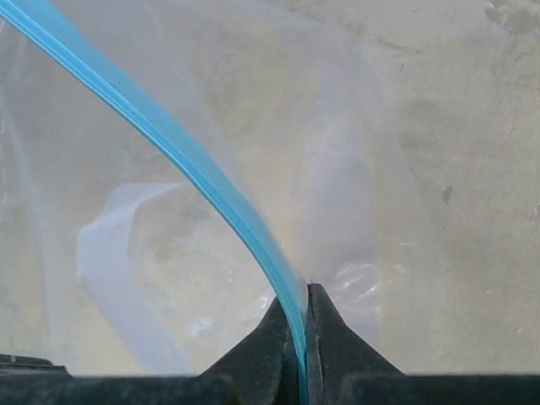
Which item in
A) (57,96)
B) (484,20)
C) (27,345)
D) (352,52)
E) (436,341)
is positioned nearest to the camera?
(436,341)

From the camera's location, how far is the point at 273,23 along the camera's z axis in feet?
1.348

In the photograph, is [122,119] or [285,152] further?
[122,119]

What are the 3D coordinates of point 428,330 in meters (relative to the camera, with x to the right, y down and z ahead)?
(0.096, 0.077, 0.313)

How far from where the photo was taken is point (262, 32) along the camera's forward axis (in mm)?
413

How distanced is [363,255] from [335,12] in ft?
0.594

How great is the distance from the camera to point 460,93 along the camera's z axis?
0.338 meters

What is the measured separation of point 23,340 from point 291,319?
1.265ft

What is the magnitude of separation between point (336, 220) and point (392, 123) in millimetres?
75

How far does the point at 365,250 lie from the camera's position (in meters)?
0.341

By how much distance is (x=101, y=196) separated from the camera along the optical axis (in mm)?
439

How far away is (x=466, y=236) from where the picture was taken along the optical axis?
12.46 inches

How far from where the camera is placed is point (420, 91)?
35.0 cm

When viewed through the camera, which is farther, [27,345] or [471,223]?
[27,345]

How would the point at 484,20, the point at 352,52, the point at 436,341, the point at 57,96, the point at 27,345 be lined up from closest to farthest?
the point at 436,341 < the point at 484,20 < the point at 352,52 < the point at 27,345 < the point at 57,96

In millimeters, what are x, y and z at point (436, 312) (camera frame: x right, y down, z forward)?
(101, 66, 314)

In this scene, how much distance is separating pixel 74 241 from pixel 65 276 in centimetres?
2.9

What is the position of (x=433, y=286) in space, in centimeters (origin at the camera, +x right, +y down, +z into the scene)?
(10.0, 5.1, 31.8)

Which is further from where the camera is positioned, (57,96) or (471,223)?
(57,96)

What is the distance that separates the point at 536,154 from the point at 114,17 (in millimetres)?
362

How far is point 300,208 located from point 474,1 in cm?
18.1

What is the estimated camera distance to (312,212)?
36.1 cm

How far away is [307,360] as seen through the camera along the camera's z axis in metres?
0.095
